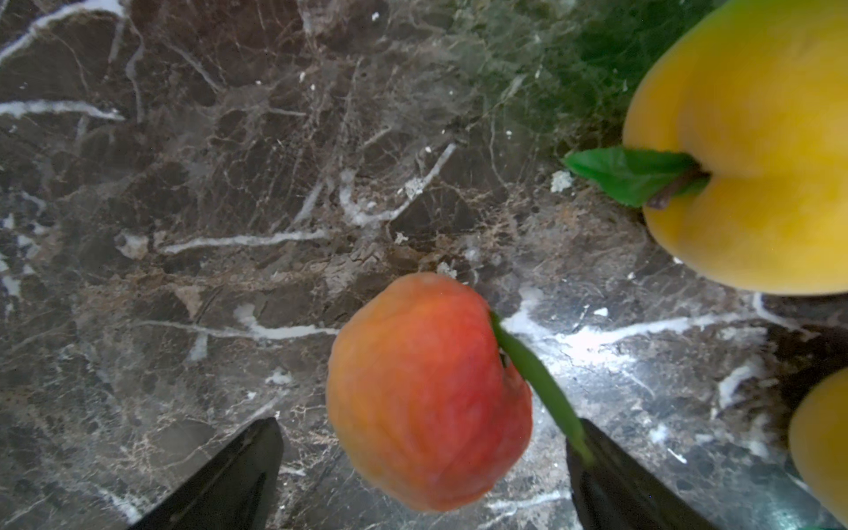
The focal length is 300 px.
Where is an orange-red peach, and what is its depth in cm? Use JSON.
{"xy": [426, 390], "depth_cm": 7.5}
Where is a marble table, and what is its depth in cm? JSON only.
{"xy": [230, 183], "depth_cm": 13.8}
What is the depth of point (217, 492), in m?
0.07
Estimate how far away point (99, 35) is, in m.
0.14
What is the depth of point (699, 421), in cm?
13.5
